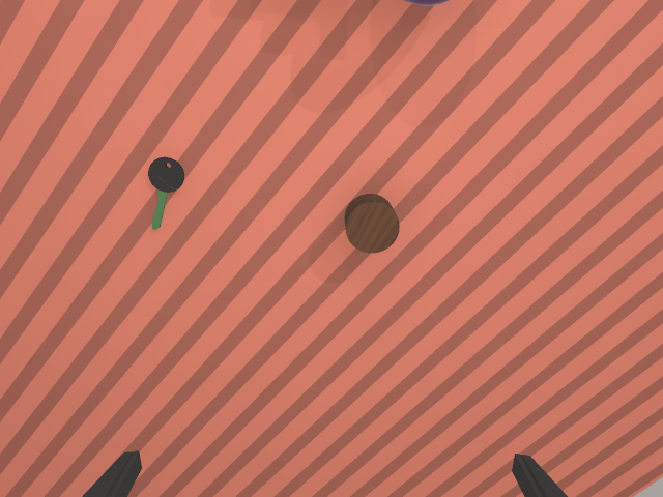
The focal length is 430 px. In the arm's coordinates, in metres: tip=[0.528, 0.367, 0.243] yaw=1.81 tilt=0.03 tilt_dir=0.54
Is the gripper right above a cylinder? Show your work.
Cylinder: pixel (371, 223)
Where the gripper would land: (327, 224)
Error right in the picture: about 0.031 m
Error up in the picture: about 0.010 m
Picture right, in the arm's axes = (cos(yaw), sin(yaw)) = (cos(1.81), sin(1.81)) = (-0.237, 0.972)
Picture up, in the arm's axes = (-sin(yaw), cos(yaw)) = (-0.972, -0.237)
Move = error right * picture right + error up * picture up = 0.031 * (-0.237, 0.972) + 0.010 * (-0.972, -0.237) = (-0.017, 0.028) m
Target = tip + move = (0.528, 0.367) + (-0.017, 0.028) = (0.511, 0.395) m
Distance to move = sqrt((-0.017)^2 + 0.028^2) = 0.033 m
Lined up (within 0.02 m)? 0.033 >= 0.02, so no
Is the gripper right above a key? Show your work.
Key: pixel (164, 183)
Where the gripper would land: (327, 224)
Error right in the picture: about -0.120 m
Error up in the picture: about 0.031 m
Picture right, in the arm's axes = (cos(yaw), sin(yaw)) = (cos(1.81), sin(1.81)) = (-0.237, 0.972)
Picture up, in the arm's axes = (-sin(yaw), cos(yaw)) = (-0.972, -0.237)
Move = error right * picture right + error up * picture up = -0.120 * (-0.237, 0.972) + 0.031 * (-0.972, -0.237) = (-0.002, -0.124) m
Target = tip + move = (0.528, 0.367) + (-0.002, -0.124) = (0.526, 0.243) m
Distance to move = sqrt((-0.002)^2 + (-0.124)^2) = 0.124 m
Lined up (within 0.02 m)? 0.124 >= 0.02, so no
